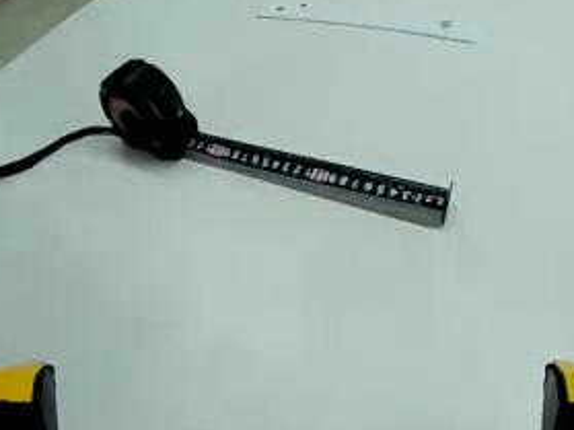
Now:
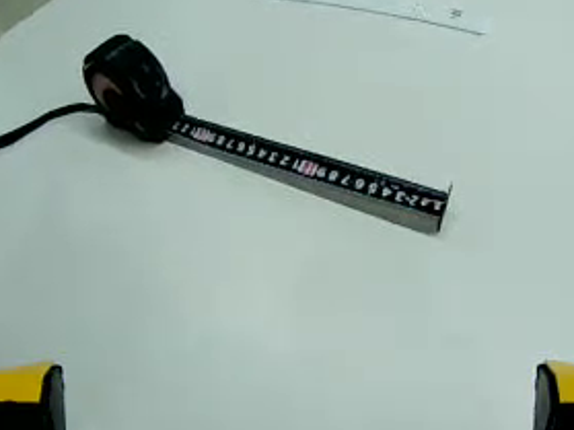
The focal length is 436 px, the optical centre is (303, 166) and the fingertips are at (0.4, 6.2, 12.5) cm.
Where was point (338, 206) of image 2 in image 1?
[349, 210]
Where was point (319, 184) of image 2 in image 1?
[331, 189]
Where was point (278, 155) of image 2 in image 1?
[291, 165]
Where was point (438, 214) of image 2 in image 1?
[442, 210]
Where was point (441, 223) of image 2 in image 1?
[445, 218]
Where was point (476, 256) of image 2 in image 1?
[478, 253]
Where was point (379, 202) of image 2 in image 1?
[387, 202]
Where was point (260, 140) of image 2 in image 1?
[273, 153]
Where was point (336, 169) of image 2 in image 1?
[346, 175]
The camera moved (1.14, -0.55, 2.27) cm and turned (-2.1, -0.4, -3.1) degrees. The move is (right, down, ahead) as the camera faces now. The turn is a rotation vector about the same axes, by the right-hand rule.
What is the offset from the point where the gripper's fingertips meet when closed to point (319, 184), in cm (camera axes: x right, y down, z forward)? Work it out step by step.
In image 1: (331, 189)
Lens distortion: small
Corrected for the turn = (331, 189) rotated by (2.1, 0.4, 3.1) degrees = (333, 175)
Parallax in x = 333 - 319 = 14 px
Pixels from centre = 333 - 303 = 30 px
Depth = (focal length * move right - pixels from centre * move ahead) / parallax = (436 * 1.14 - 30 * 2.27) / 14 = (497.04 - 68.1) / 14 = 428.94 / 14 = 30.6 cm
Right of the camera = (x - centre x) * depth / focal length = (319 - 303) * 30.6 / 436 = 1.1 cm
Down from the camera = (y - centre y) * depth / focal length = (184 - 166) * 30.6 / 436 = 1.3 cm
Offset = (right, down, depth) - fingertips = (1.1, 1.3, 30.6) - (0.4, 6.2, 12.5) = (0.7, -4.9, 18.1) cm
Between the fingers? no
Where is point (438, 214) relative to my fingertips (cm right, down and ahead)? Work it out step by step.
In image 1: (442, 210)
Lens distortion: too large to triangulate
Estimated depth ≈ 27.1 cm
Right of the camera ≈ 8.7 cm
Down from the camera ≈ 3.1 cm
Offset = (right, down, depth) - fingertips = (8.7, 3.1, 27.1) - (0.4, 6.2, 12.5) = (8.3, -3.1, 14.6) cm
Between the fingers? no
